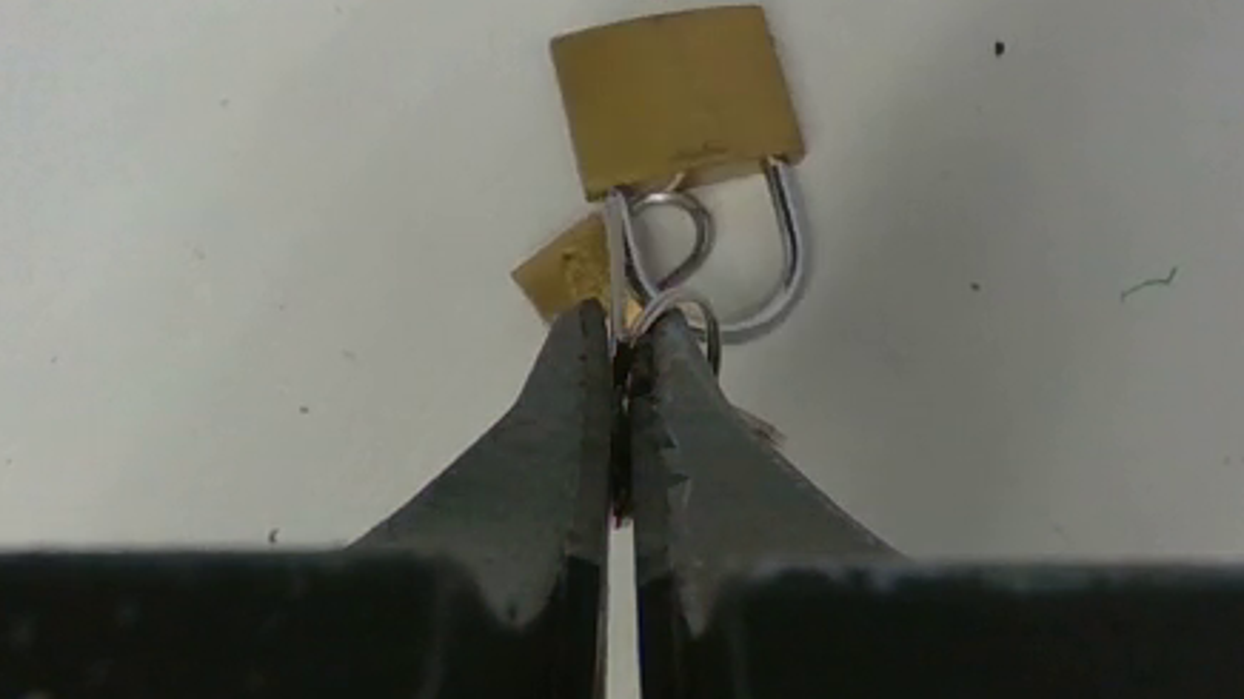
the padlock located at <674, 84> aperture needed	0.065 m.
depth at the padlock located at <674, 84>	0.371 m.
